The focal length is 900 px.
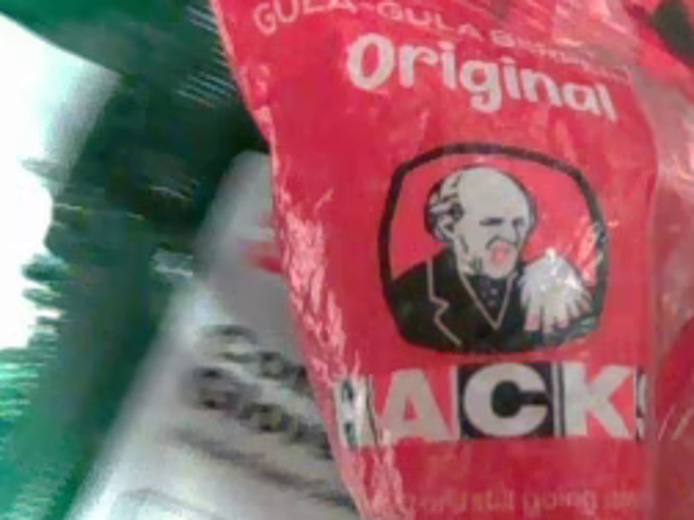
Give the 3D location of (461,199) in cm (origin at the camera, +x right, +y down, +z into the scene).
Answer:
(0.9, -0.5, 6.9)

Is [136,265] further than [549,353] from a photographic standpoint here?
Yes

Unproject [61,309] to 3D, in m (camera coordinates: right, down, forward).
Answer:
(-0.034, 0.006, 0.122)

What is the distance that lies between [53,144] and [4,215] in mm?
11

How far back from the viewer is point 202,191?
0.403 ft

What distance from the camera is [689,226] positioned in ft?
0.291

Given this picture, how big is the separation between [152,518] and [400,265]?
6.9cm

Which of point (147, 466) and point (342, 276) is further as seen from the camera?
point (147, 466)

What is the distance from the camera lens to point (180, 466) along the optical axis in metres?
0.123

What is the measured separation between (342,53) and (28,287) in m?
0.063

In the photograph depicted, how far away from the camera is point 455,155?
0.070m

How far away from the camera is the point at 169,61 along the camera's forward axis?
0.122 metres

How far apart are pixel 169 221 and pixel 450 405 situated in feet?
0.213

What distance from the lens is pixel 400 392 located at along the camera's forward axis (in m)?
0.068

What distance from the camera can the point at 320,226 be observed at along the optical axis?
7.2cm

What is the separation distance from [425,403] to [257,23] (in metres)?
0.036

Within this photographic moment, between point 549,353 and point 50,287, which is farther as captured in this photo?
point 50,287

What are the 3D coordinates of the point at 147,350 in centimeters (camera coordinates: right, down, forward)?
(-2.5, 1.2, 12.2)

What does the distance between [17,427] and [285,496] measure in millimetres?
34

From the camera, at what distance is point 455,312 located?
6.7 cm

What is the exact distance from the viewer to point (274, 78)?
78 mm
